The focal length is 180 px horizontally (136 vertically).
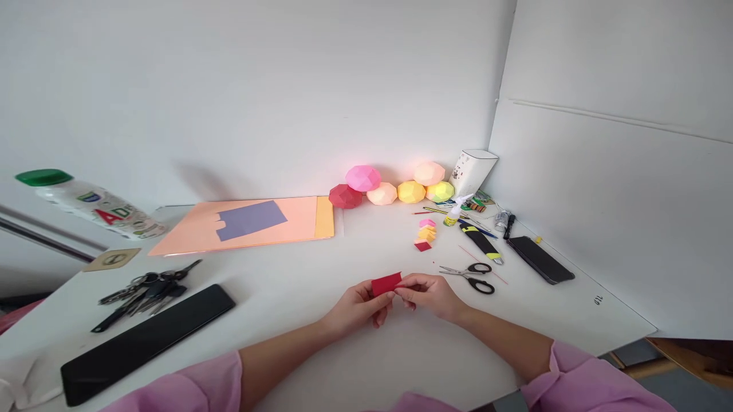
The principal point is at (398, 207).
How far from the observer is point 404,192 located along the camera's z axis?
0.567 meters

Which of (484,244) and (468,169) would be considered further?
(468,169)

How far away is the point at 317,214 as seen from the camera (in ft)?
1.704

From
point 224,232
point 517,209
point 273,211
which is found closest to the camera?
point 224,232

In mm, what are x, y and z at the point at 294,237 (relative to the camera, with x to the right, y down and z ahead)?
(-249, 94, 437)

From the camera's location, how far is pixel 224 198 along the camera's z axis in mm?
519

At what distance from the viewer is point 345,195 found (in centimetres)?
49.4

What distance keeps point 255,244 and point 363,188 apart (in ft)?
0.984

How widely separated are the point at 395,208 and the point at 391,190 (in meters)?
0.075

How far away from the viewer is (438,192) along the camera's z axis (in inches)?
22.56

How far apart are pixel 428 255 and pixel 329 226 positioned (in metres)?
0.270

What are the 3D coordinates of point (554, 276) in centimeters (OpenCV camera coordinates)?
(35.0, 20.3, 40.9)

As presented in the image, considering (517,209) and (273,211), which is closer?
(273,211)

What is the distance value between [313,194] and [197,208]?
28.7 centimetres

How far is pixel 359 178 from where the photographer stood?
0.465m

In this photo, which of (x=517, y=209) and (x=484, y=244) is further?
(x=517, y=209)

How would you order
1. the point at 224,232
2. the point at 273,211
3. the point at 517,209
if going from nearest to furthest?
the point at 224,232 < the point at 273,211 < the point at 517,209

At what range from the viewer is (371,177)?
0.467m

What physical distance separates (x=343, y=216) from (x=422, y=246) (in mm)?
246

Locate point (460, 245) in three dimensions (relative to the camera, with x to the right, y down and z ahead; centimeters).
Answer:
(15.8, 12.7, 46.6)

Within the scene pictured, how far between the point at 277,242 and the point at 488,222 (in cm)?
57.4

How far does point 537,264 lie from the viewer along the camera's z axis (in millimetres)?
433

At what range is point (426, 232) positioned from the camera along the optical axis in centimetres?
47.6
